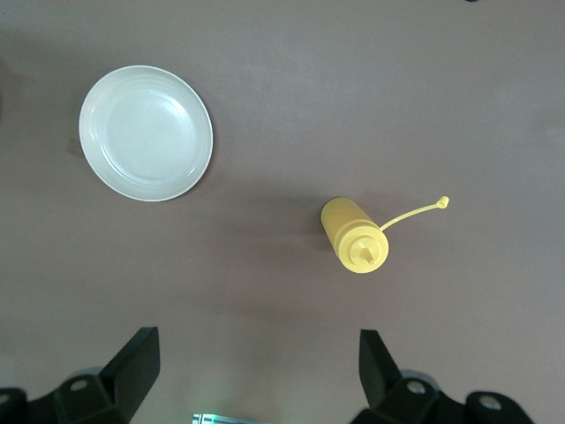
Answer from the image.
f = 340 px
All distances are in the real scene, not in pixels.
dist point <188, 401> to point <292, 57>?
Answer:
64.3 centimetres
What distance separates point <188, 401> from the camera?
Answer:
65.4 centimetres
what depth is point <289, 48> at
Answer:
50.4 centimetres
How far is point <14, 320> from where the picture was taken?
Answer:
60.4 centimetres
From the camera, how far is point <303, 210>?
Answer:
56.4 centimetres
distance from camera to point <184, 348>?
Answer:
62.6 centimetres
